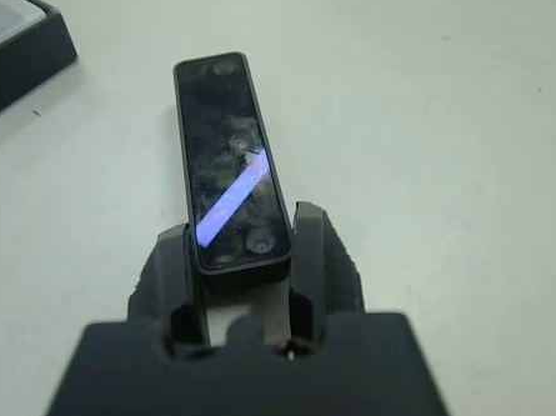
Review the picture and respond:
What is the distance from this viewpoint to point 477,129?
6.12 inches

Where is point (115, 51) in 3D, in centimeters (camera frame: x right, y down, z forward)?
(-7.2, -6.9, 16.6)

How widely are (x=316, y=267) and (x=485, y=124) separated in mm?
115

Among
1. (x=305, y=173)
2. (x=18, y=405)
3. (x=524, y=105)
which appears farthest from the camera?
(x=524, y=105)

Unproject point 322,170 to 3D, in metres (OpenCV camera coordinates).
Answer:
(0.016, -0.013, 0.137)

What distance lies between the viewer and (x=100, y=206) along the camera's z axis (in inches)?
4.73

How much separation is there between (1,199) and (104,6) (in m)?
0.116

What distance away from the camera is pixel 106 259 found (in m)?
0.110

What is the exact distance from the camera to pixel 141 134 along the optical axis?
140mm

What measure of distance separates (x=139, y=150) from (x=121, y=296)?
57 millimetres

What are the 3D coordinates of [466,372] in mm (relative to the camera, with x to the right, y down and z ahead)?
(51, 45, 100)

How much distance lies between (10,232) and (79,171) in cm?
3.0

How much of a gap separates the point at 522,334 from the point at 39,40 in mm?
194

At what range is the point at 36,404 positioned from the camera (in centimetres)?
8.6

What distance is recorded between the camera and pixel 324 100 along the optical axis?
158 mm

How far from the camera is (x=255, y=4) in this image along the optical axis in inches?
7.66

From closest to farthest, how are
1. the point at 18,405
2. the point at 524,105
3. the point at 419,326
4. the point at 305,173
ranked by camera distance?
the point at 18,405, the point at 419,326, the point at 305,173, the point at 524,105

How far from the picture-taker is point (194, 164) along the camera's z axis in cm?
11.0

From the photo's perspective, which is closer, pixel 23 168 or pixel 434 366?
pixel 434 366

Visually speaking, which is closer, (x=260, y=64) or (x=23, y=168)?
(x=23, y=168)

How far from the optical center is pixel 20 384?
0.088 meters

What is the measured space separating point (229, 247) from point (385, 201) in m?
0.062

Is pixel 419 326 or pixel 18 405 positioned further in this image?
pixel 419 326
